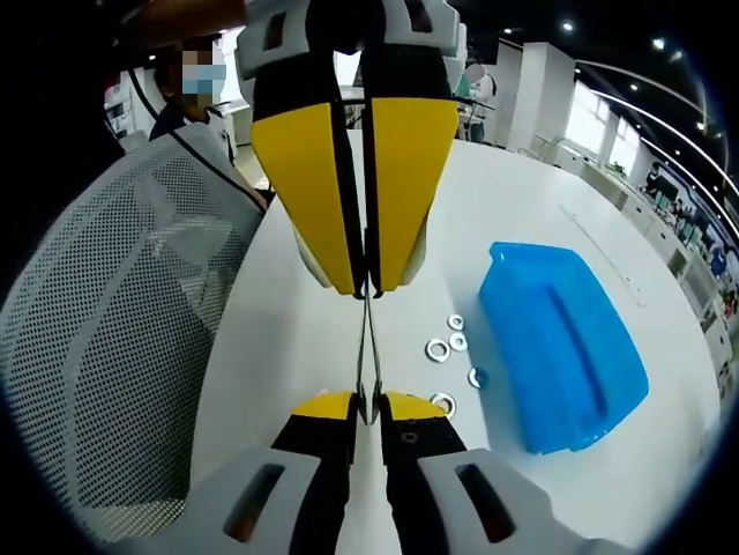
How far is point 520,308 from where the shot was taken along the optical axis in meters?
0.145

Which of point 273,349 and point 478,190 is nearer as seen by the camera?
point 273,349

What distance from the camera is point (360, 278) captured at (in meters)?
0.062

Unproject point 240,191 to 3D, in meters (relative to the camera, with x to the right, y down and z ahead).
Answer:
(-0.159, -0.112, 0.253)

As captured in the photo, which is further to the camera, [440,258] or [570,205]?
[570,205]

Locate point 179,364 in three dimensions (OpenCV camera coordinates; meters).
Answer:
(-0.163, 0.070, 0.152)

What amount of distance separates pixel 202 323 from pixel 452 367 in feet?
0.707

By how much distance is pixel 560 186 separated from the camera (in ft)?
1.742

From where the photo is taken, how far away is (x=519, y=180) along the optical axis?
47.7 centimetres

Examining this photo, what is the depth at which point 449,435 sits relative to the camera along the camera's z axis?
0.068m

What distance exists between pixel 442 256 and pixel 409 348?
0.384 ft

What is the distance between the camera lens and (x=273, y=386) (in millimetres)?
143

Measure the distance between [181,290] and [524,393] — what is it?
0.280 m

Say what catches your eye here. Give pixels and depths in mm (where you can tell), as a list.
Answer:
- washers (438, 350): 170 mm
- tweezers (367, 340)

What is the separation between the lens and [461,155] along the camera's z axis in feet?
1.824

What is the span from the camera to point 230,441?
11.1 centimetres

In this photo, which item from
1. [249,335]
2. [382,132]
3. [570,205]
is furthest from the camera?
[570,205]

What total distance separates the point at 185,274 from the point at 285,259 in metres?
0.101
